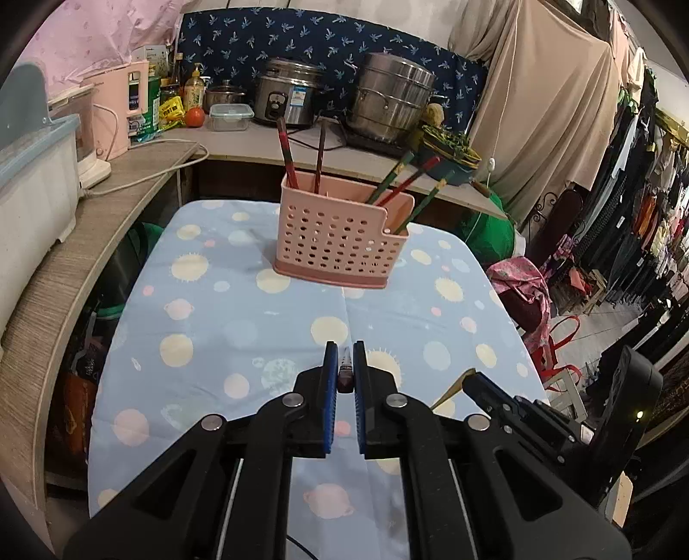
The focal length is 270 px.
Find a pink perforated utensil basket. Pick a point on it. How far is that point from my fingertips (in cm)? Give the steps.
Where the fingertips would meet: at (344, 348), depth ≈ 13.1 cm
Pink perforated utensil basket: at (331, 238), depth ≈ 35.5 cm
Forward = object depth - fingertip depth = 35.5 - 13.1 = 22.4 cm
Right of the fingertips ≈ -1.8 cm
Down from the fingertips ≈ -9.1 cm
Total distance = √(forward² + right² + down²) = √(22.4² + (-1.8)² + (-9.1)²) = 24.2 cm
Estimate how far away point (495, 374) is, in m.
0.359
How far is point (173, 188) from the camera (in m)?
0.591
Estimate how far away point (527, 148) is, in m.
1.029
